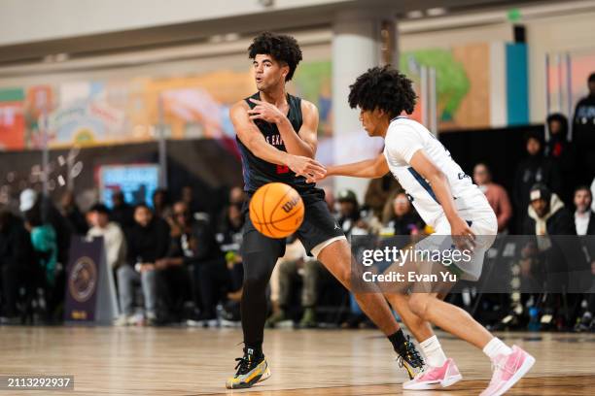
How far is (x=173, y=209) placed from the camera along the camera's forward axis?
16.3m

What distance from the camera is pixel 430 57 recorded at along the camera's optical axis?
63.4 feet

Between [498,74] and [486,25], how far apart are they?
3.01 feet

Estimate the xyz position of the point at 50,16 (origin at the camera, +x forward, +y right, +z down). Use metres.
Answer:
(17.45, -4.06, -2.97)

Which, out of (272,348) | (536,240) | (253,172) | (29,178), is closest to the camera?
(253,172)

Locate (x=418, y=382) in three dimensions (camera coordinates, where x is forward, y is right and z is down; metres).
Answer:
(6.40, 0.73, 1.11)

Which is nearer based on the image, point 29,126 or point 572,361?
point 572,361

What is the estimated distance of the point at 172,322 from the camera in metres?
15.5

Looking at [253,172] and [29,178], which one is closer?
[253,172]

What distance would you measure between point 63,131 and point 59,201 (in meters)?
1.64

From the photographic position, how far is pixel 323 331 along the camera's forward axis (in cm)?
1342

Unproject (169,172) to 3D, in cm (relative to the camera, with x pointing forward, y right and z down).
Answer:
(1738, -209, -42)

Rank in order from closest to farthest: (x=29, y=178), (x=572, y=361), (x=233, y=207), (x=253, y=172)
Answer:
(x=253, y=172) < (x=572, y=361) < (x=233, y=207) < (x=29, y=178)

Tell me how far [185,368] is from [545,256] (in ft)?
18.0

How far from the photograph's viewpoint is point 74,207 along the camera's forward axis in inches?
689

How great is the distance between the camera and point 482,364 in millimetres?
8266

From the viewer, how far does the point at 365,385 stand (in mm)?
6641

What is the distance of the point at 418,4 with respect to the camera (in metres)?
15.1

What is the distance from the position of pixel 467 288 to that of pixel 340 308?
6.82 ft

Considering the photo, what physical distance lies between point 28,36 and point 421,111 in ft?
22.7

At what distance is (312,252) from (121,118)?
12417 mm

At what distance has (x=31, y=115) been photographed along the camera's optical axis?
20.2 meters

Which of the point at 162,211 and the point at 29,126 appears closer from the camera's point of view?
the point at 162,211
